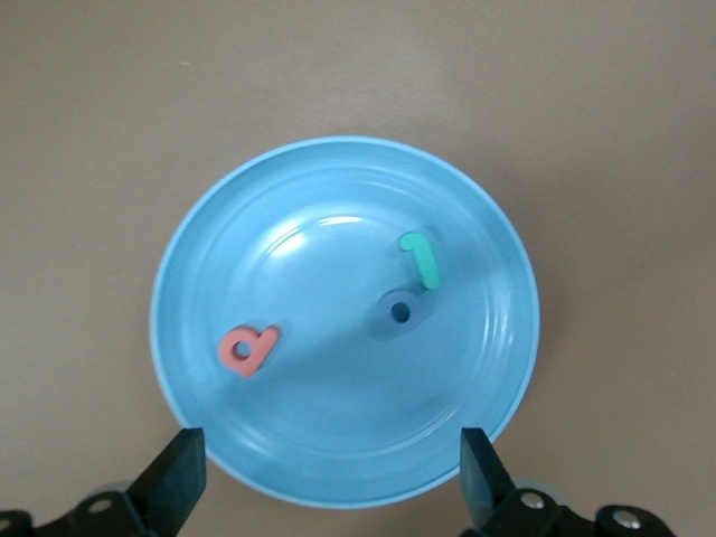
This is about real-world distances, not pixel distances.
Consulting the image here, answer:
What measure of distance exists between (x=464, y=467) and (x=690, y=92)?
238 millimetres

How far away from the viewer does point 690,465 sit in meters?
0.271

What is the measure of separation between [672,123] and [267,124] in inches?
8.75

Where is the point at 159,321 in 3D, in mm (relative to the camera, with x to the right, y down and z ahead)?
(-102, 24, 217)

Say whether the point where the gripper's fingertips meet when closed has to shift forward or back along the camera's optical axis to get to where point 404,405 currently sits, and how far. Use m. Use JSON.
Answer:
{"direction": "forward", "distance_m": 0.082}

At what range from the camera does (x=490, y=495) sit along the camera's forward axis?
0.375ft

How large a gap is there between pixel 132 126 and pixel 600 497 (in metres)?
0.351

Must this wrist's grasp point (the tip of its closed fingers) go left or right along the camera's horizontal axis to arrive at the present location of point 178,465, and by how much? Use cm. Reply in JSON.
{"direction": "left", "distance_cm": 4.4}

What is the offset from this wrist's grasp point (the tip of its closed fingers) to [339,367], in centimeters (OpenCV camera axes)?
(-0.2, -1.0, 7.8)

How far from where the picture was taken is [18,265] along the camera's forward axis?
23.4 centimetres

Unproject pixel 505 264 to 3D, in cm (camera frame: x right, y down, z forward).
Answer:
(7.5, -0.5, 22.6)

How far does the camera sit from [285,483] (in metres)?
0.238

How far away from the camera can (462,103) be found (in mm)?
232

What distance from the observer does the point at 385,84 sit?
0.228m

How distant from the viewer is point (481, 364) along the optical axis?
24.0 cm

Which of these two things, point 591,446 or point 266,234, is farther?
point 591,446

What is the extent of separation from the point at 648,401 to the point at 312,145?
0.817 ft

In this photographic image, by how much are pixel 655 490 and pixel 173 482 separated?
0.292m

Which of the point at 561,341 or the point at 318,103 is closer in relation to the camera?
the point at 318,103

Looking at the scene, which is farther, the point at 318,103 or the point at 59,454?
the point at 59,454

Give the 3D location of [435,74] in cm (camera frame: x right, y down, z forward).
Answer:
(3.9, -10.5, 22.9)

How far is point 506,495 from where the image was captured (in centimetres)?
11.1

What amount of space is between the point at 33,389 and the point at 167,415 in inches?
3.01

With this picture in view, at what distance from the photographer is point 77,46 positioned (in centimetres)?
21.8

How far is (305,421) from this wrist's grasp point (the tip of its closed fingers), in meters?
0.087
